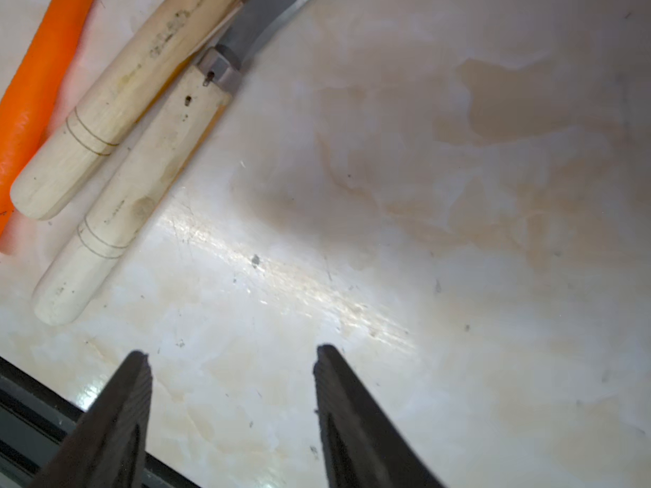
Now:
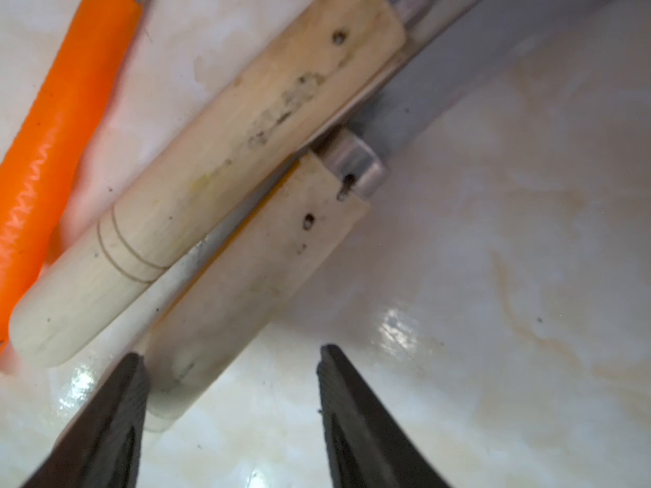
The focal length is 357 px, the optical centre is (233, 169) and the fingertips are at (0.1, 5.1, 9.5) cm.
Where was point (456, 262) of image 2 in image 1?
[295, 140]
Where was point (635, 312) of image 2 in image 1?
[403, 165]
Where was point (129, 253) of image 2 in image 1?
[83, 128]
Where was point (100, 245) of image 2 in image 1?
[67, 126]
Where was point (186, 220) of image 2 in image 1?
[117, 105]
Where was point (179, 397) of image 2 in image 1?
[116, 224]
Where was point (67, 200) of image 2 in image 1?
[50, 114]
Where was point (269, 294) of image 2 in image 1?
[168, 149]
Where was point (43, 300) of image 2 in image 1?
[32, 167]
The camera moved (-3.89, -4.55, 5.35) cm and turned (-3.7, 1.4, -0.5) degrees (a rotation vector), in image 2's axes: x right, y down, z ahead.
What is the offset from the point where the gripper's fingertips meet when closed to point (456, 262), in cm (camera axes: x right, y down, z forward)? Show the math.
In image 1: (295, 140)
Lens distortion: small
Without the rotation = (295, 140) rotated by (3.7, -1.4, 0.5) degrees = (287, 117)
Shift in x = 287 - 456 = -169 px
Pixels from centre = 287 - 233 = 54 px
Depth = (focal length * move right - pixels from centre * move ahead) / shift = (357 * (-3.89) - 54 * 5.35) / (-169) = (-1388.73 - 288.9) / (-169) = -1677.63 / (-169) = 9.9 cm
Right of the camera: about 6.2 cm
Down from the camera: about 2.4 cm
Offset = (right, down, depth) - fingertips = (6.2, 2.4, 9.9) - (0.1, 5.1, 9.5) = (6.1, -2.7, 0.4) cm
Between the fingers? no
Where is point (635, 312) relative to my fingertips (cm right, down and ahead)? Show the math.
In image 1: (403, 165)
Lens distortion: small
Without the rotation = (403, 165) rotated by (3.7, -1.4, 0.5) degrees = (393, 144)
Shift in x = 393 - 635 = -242 px
Pixels from centre = 393 - 233 = 160 px
Depth = (focal length * move right - pixels from centre * move ahead) / shift = (357 * (-3.89) - 160 * 5.35) / (-242) = (-1388.73 - 856) / (-242) = -2244.73 / (-242) = 9.3 cm
Right of the camera: about 10.5 cm
Down from the camera: about 3.5 cm
Offset = (right, down, depth) - fingertips = (10.5, 3.5, 9.3) - (0.1, 5.1, 9.5) = (10.4, -1.6, -0.2) cm
Between the fingers? no
